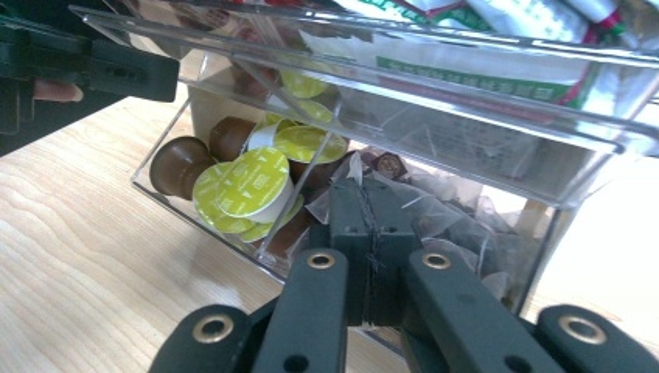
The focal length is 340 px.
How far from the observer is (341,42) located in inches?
4.79

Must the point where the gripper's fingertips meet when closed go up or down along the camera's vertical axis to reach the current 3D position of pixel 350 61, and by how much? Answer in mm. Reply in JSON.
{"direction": "up", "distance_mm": 53}

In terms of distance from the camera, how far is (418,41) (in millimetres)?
104

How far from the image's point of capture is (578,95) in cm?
9.5

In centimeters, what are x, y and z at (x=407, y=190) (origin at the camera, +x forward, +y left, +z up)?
(21.0, -4.9, -0.3)

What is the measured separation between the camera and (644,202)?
0.993ft

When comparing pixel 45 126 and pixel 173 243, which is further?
pixel 45 126

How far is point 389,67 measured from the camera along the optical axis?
117 mm

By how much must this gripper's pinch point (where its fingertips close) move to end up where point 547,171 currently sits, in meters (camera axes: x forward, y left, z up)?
(0.017, -0.075, 0.012)

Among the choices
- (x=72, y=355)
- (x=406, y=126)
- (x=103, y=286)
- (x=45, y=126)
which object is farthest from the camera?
(x=45, y=126)

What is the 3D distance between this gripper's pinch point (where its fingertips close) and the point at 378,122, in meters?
0.067

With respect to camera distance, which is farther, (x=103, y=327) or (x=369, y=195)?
(x=103, y=327)

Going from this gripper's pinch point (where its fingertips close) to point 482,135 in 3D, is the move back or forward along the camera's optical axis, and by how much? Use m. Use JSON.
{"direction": "forward", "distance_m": 0.021}

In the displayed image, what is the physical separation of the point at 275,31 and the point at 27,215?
0.370m

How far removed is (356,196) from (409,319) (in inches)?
1.74

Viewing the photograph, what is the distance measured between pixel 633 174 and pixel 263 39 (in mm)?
380

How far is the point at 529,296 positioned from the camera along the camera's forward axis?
0.135 m

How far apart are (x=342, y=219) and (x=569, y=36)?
9.3cm

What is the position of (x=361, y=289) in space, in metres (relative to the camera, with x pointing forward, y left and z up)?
(0.081, -0.008, -0.025)

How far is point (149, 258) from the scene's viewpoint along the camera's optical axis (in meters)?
0.294

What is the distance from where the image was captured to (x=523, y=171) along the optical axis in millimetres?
135

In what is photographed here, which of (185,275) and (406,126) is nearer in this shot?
(406,126)

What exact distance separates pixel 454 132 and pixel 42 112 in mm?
624

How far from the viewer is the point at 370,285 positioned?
0.082 metres

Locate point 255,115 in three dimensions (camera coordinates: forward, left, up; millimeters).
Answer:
(287, 62, 60)

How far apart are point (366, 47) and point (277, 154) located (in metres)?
0.120

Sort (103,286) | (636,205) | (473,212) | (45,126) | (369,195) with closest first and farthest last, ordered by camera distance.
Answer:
(369,195) < (473,212) < (103,286) < (636,205) < (45,126)
